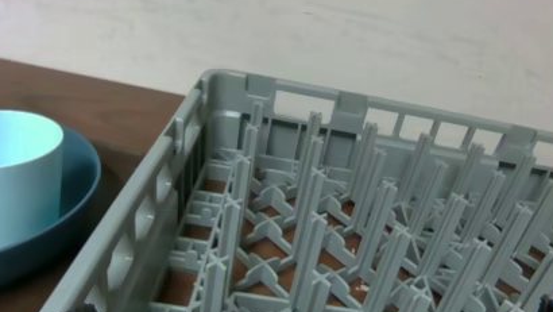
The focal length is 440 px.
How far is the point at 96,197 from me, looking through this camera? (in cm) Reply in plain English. From where the picture was taken, the point at 96,197 is about 38.8 cm away.
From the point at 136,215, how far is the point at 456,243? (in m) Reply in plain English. The point at 136,215 and the point at 456,243 are 0.280 m apart.
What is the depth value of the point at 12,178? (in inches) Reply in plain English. The range from the camera to the point at 12,178 is 10.5 in.
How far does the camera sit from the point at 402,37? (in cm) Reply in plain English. From the lens, the point at 402,37 is about 55.1 cm away.
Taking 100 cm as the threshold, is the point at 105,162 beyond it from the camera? No.
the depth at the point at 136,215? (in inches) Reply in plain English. The z-distance from the camera to the point at 136,215 is 10.6 in.
